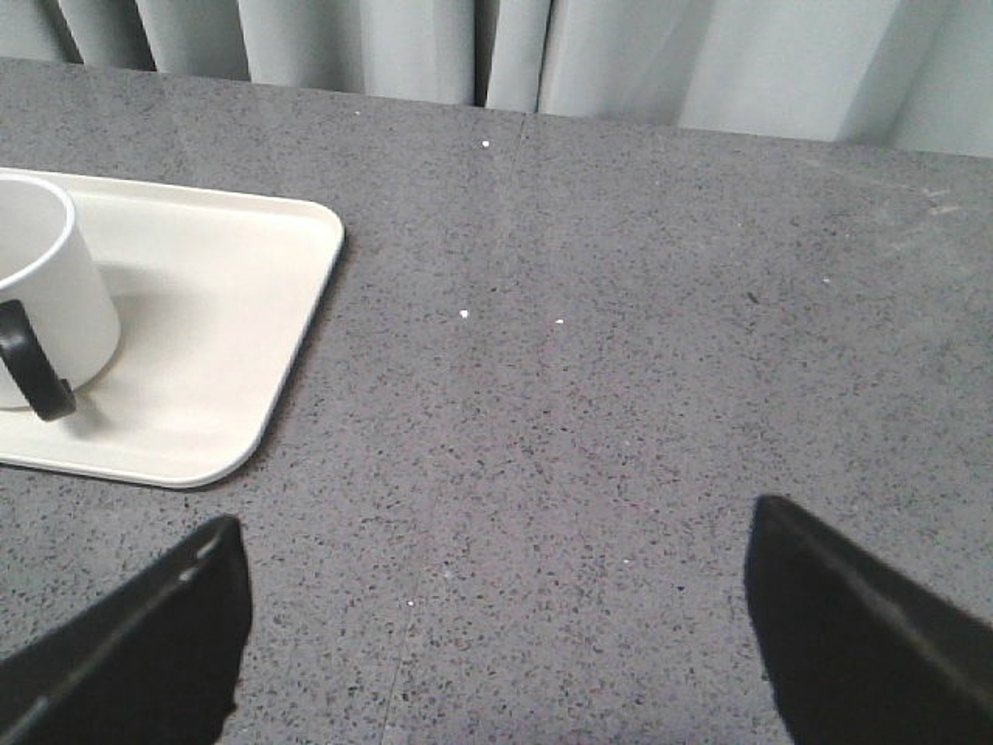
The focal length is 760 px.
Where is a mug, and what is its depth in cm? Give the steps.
Pixel: (59, 325)
Edges: (60, 188), (60, 416)
Size in the image = 416 - 188 = 228 px
Physical size: about 11.7 cm
Depth = focal length * physical size / size in the image = 760 * 11.7 / 228 = 39.0 cm
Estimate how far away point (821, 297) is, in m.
0.481
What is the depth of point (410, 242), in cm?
50.4
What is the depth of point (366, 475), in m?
0.383
